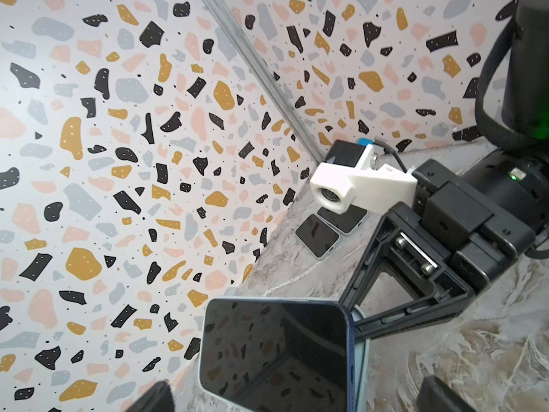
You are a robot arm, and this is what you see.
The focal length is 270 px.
gripper aperture needed for the phone at column 314, row 232 in m?
Answer:
0.071
What distance is the phone at column 314, row 232 from the camera at in m?
Answer:
0.677
